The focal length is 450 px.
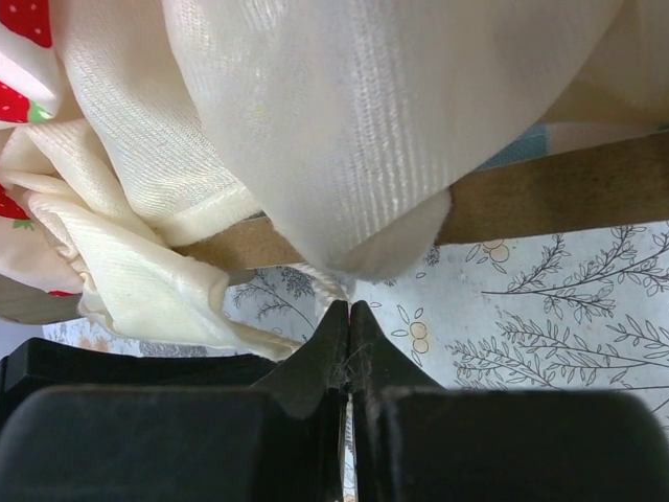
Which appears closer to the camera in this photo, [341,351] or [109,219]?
[341,351]

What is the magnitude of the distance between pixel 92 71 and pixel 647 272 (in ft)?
0.606

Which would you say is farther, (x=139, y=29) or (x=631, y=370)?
(x=631, y=370)

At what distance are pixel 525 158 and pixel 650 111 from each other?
0.057ft

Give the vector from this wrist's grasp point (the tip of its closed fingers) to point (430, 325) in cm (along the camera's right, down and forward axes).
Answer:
(4.2, 1.7, 7.4)

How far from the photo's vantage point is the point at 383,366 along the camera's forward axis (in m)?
0.089

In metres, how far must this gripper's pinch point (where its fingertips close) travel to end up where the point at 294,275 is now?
0.134

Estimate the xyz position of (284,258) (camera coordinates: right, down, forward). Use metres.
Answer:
(-0.012, 0.002, 0.113)

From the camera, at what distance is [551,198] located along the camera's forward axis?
0.222ft

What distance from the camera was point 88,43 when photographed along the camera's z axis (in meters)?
0.092

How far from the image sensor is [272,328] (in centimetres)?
29.8

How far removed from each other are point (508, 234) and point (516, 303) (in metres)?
0.134

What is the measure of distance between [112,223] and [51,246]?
0.123ft

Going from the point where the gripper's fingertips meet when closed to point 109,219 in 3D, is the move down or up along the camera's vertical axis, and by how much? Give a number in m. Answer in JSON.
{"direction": "up", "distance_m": 0.029}

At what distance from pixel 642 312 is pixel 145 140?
17.7cm

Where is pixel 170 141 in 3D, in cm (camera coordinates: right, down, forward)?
(-3.8, -2.5, 10.7)

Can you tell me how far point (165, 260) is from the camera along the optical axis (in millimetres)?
130

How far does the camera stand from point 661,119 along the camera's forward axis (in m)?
0.060

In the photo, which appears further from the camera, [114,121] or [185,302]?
[185,302]

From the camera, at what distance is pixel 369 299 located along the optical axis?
0.807 feet

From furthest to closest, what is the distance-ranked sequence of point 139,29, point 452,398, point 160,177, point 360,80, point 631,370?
point 631,370, point 160,177, point 139,29, point 360,80, point 452,398

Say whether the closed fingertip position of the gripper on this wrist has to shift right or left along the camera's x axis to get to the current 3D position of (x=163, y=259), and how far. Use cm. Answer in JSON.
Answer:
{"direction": "left", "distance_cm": 5.4}

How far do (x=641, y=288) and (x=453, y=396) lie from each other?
16.9 centimetres

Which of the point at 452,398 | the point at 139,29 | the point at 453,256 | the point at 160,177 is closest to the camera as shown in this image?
the point at 452,398

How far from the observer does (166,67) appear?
98 millimetres

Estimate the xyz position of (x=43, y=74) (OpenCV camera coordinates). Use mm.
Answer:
(-60, -37, 96)

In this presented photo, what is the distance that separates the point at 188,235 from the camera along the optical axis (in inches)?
5.17
